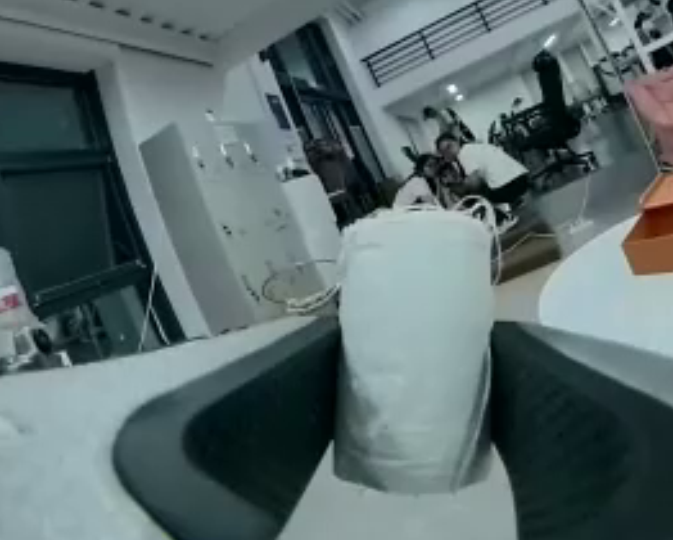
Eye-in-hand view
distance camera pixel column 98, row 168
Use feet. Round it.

9 ft

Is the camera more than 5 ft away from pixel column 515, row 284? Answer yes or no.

yes

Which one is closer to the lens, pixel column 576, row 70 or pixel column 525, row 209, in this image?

pixel column 525, row 209

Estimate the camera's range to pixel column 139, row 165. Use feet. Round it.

9 ft

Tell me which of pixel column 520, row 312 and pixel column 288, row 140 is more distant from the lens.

pixel column 288, row 140

